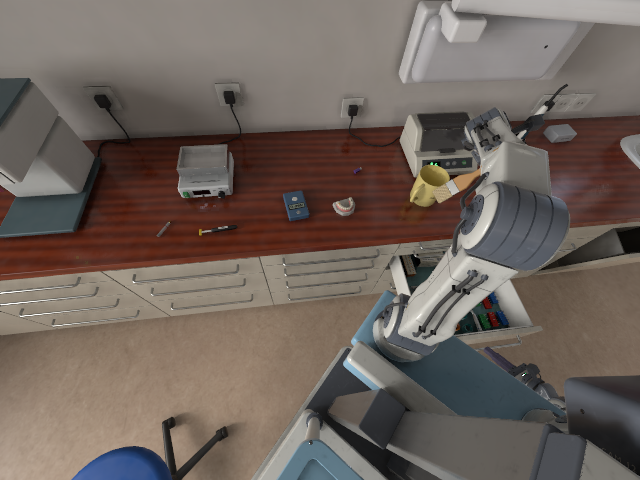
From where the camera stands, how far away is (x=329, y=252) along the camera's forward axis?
1079 millimetres

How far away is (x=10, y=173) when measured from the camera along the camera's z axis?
2.255 ft

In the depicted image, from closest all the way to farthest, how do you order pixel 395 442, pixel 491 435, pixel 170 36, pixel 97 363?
pixel 491 435, pixel 395 442, pixel 170 36, pixel 97 363

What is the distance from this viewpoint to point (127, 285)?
1099 mm

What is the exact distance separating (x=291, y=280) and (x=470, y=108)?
3.545 ft

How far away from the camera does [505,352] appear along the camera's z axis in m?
1.577

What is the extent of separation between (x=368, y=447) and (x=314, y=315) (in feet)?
2.225

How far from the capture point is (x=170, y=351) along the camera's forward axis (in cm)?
149.5

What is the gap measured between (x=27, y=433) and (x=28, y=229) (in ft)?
3.710

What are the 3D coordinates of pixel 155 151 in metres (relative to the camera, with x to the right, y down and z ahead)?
(-0.635, -0.342, 1.071)

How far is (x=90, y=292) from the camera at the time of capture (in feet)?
3.642

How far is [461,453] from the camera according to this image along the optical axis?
287 mm

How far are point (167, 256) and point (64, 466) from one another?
123.3cm

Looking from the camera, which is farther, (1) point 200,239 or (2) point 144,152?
(2) point 144,152

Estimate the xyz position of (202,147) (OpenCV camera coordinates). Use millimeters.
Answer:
(-410, -323, 969)

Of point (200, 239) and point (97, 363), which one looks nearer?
point (200, 239)

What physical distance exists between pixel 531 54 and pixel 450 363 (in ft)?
3.241

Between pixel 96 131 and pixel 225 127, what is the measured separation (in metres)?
0.477

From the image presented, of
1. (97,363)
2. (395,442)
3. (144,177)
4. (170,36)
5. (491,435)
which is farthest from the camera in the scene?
(97,363)

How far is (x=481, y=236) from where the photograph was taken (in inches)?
12.36

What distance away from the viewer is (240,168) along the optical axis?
1048 mm

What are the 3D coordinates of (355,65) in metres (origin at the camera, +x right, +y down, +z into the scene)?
(0.124, -0.610, 0.970)

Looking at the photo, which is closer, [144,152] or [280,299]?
[144,152]
